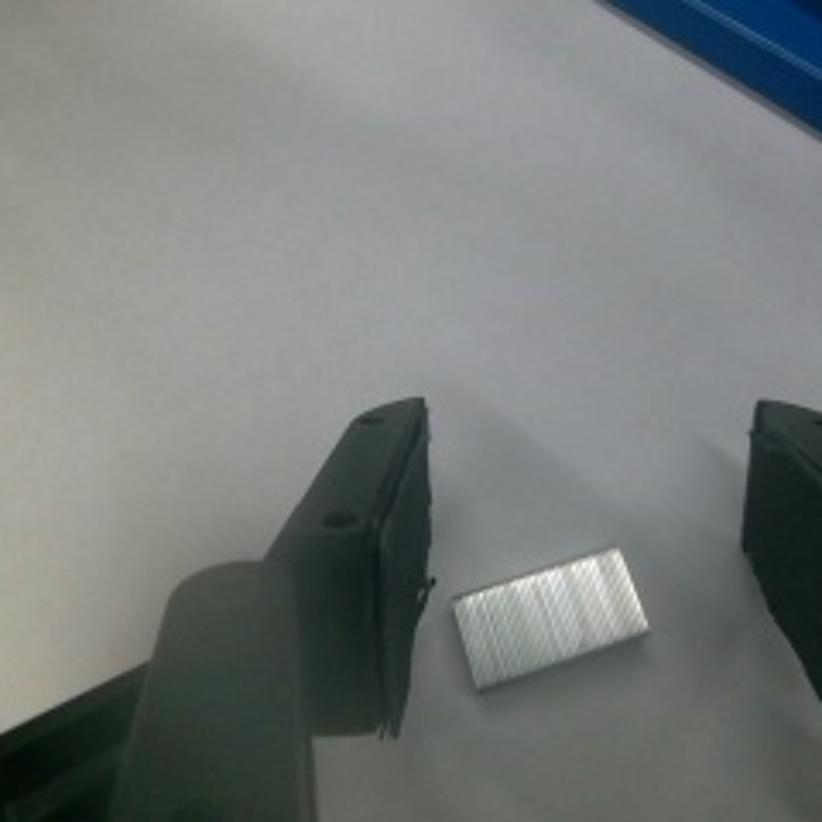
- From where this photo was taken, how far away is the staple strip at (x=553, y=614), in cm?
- 10.7 centimeters.
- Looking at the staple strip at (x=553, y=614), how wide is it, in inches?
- 0.5 inches.
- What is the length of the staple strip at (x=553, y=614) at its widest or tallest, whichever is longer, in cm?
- 2.6 centimeters.
